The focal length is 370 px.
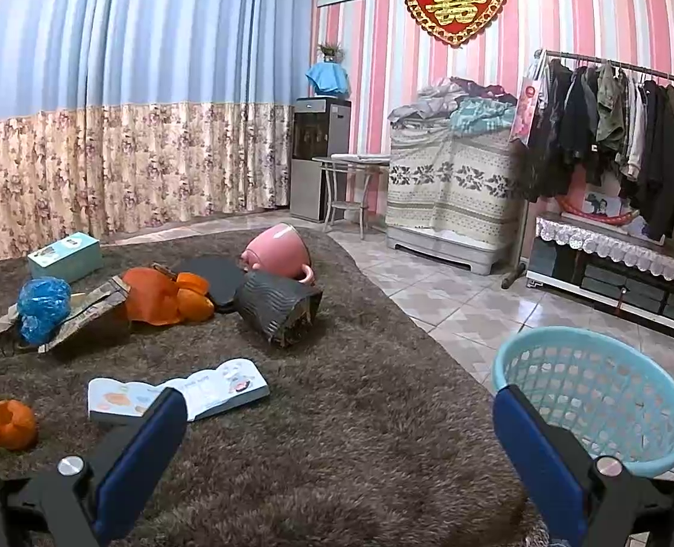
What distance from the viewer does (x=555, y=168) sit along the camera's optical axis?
1660mm

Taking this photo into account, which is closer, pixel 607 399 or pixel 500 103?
pixel 607 399

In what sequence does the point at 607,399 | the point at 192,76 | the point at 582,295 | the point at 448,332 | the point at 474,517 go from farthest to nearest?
the point at 192,76 → the point at 582,295 → the point at 448,332 → the point at 607,399 → the point at 474,517

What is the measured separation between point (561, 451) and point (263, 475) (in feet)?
0.654

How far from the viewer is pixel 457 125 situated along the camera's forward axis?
1873mm

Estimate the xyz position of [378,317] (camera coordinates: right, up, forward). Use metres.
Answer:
(0.049, -0.051, 0.432)

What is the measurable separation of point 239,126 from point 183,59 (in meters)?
0.742

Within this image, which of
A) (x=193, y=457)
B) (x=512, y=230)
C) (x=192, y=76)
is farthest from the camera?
(x=192, y=76)

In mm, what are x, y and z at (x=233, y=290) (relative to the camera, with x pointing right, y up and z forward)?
(-130, -20, 451)

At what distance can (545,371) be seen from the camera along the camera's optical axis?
42.4 cm

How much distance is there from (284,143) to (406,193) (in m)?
1.389

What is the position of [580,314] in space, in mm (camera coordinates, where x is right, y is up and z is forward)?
(1269, -210, 1626)

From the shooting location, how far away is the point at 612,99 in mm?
1247

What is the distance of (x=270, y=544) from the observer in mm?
164

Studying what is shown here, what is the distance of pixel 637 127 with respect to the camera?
1243mm

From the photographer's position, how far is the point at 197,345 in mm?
355

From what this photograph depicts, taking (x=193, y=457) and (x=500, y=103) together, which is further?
(x=500, y=103)

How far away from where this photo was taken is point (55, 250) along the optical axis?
0.449 metres

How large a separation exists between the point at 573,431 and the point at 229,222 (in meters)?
2.773

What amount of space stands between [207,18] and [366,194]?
191.6 centimetres

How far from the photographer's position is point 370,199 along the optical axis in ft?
9.412

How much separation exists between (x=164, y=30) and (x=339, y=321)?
272.2cm
